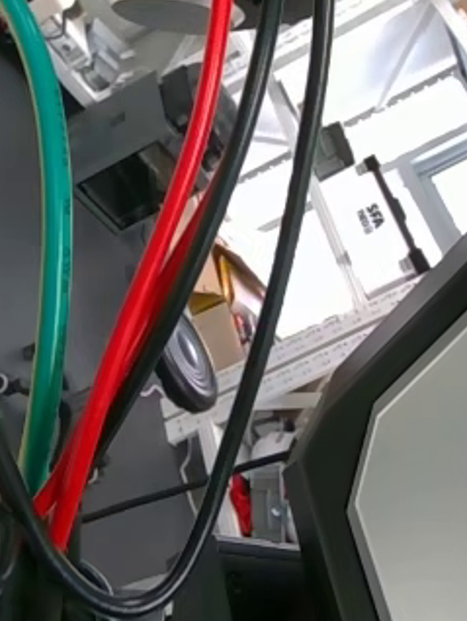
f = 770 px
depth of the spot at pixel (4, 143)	2.33 m
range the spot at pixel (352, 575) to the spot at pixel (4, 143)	2.33 m
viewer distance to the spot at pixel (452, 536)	0.17 m
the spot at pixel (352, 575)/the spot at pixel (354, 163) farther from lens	the spot at pixel (354, 163)
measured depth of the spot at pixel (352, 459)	0.19 m
